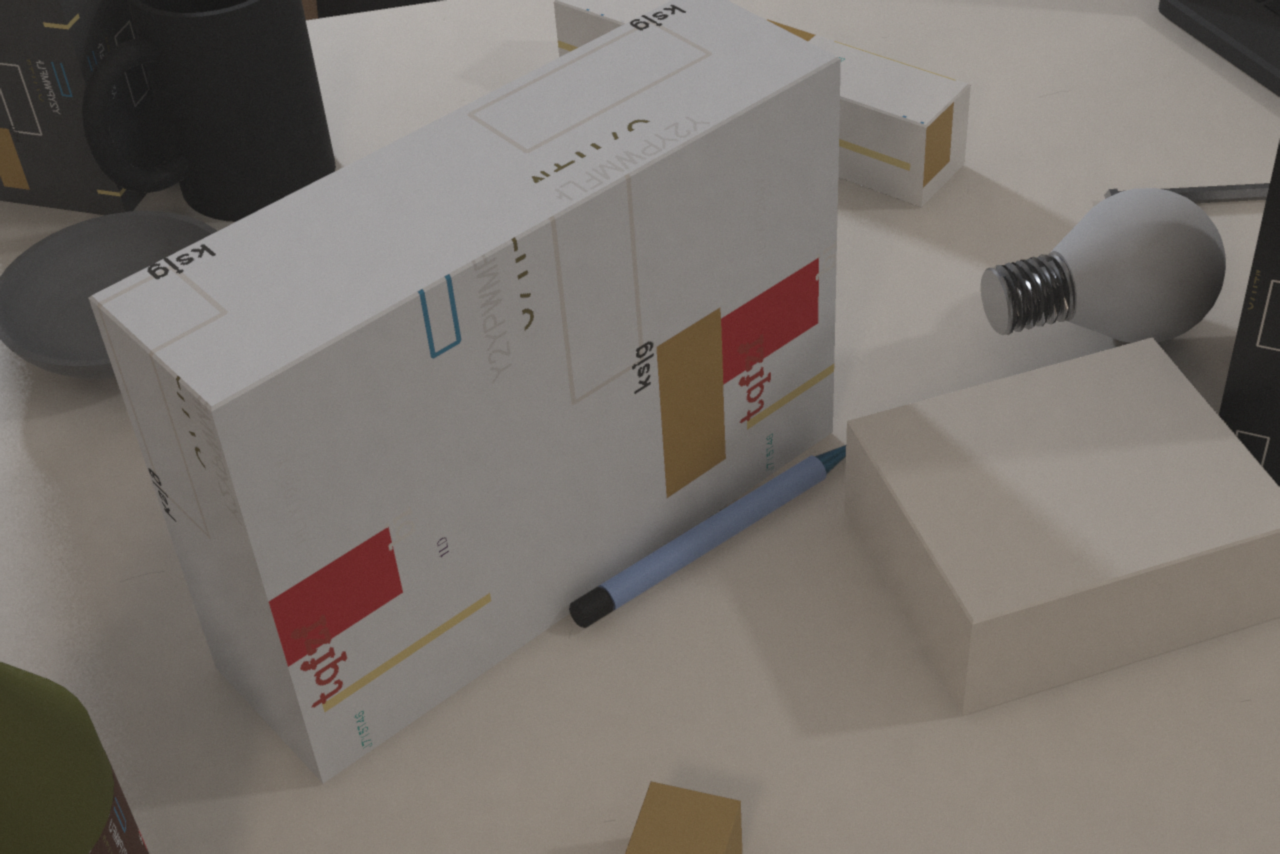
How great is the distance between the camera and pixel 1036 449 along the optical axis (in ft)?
1.89

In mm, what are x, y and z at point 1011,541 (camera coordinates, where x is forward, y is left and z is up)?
(548, -112, -35)

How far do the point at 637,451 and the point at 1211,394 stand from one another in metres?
0.22

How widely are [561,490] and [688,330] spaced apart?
2.48 inches

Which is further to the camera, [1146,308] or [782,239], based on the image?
[1146,308]

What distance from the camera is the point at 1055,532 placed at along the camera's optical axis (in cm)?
54.9

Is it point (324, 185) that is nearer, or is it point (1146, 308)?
point (324, 185)

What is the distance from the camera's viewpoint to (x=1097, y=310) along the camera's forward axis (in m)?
0.65

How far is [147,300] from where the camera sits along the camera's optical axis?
477 mm

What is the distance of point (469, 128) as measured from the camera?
0.53m

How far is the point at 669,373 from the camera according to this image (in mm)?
565

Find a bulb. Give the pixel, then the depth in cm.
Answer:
(1117, 272), 64.0 cm

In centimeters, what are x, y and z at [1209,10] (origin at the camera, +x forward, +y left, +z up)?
(81.8, -25.7, 18.8)

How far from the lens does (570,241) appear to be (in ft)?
1.65

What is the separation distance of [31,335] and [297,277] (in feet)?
0.86

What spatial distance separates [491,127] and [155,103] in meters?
0.30

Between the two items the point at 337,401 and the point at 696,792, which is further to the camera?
the point at 696,792

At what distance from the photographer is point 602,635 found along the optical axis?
58.8cm
